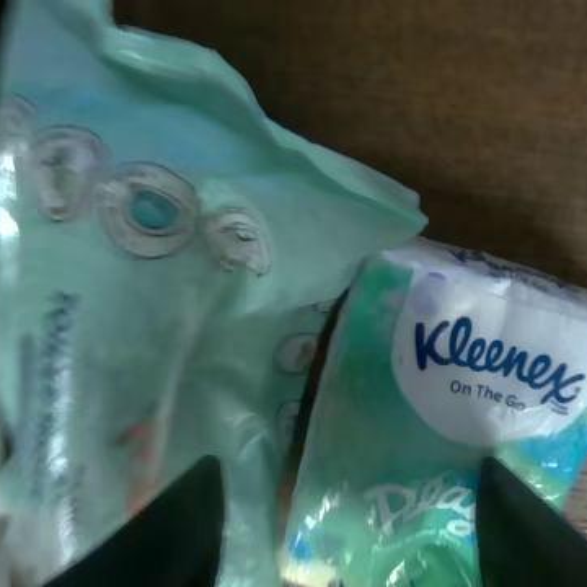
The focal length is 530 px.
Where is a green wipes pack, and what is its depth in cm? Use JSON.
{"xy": [486, 357], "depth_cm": 8.8}
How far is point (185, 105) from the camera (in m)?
0.080
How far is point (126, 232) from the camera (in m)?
0.076
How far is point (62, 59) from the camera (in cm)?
8.1
